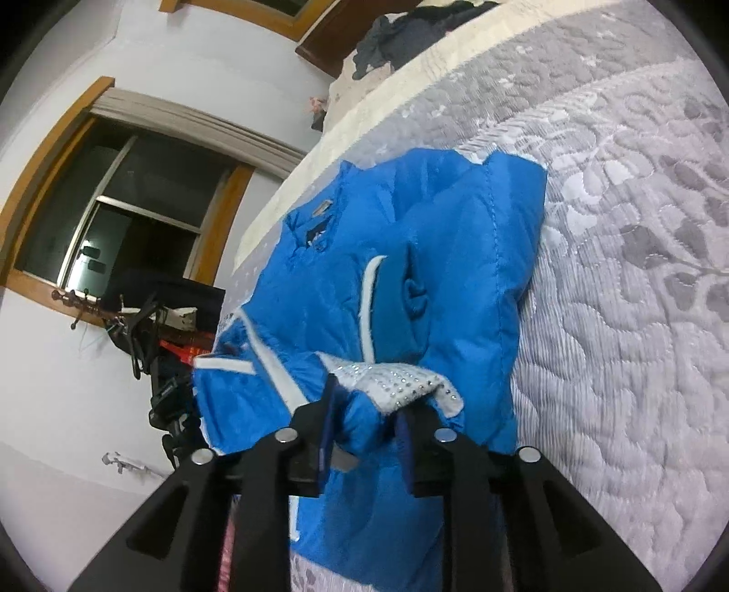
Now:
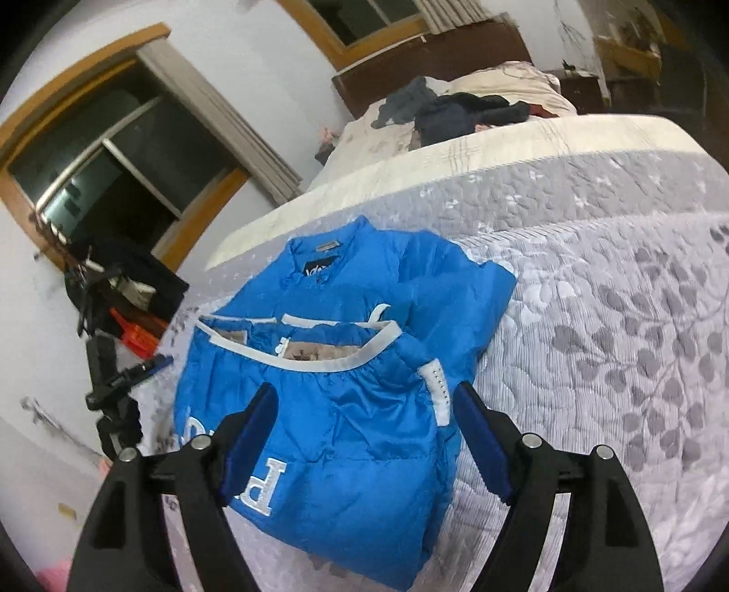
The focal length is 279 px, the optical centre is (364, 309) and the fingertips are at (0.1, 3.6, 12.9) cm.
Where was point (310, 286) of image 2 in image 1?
[311, 259]
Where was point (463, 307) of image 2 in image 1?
[473, 234]
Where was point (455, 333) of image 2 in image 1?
[472, 278]
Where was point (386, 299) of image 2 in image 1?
[381, 249]
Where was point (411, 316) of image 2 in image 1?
[412, 263]
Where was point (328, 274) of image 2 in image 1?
[325, 239]
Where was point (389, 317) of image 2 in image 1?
[385, 272]
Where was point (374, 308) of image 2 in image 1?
[367, 266]
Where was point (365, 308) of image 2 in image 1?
[356, 270]
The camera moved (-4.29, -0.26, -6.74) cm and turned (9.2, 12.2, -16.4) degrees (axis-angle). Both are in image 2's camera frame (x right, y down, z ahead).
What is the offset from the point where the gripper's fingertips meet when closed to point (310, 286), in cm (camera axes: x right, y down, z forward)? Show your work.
In image 1: (311, 259)
Lens distortion: small
With the camera's turn undone = (311, 259) rotated by (-9.2, -12.2, 16.4) degrees = (259, 280)
Parallax in x = 259 - 310 = -51 px
Pixels from centre = 259 - 364 = -105 px
Depth = (focal length × move right - pixels from centre × move ahead) / parallax = (279 × (-4.29) - (-105) × (-6.74)) / (-51) = (-1196.91 - 707.7) / (-51) = -1904.61 / (-51) = 37.3 cm
Right of the camera ≈ -7.4 cm
Down from the camera ≈ -3.2 cm
Offset = (right, down, depth) - fingertips = (-7.4, -3.2, 37.3) - (0.1, 3.6, 12.9) = (-7.5, -6.8, 24.4) cm
Between the fingers? no
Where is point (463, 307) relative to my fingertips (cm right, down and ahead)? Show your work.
In image 1: (473, 234)
Lens distortion: small
With the camera's turn undone = (473, 234) rotated by (-9.2, -12.2, 16.4) degrees = (417, 306)
Parallax in x = 417 - 463 = -46 px
Pixels from centre = 417 - 364 = 53 px
Depth = (focal length × move right - pixels from centre × move ahead) / parallax = (279 × (-4.29) - 53 × (-6.74)) / (-46) = (-1196.91 - (-357.22)) / (-46) = -839.69 / (-46) = 18.3 cm
Right of the camera ≈ 6.8 cm
Down from the camera ≈ -0.2 cm
Offset = (right, down, depth) - fingertips = (6.8, -0.2, 18.3) - (0.1, 3.6, 12.9) = (6.7, -3.8, 5.4) cm
Between the fingers? no
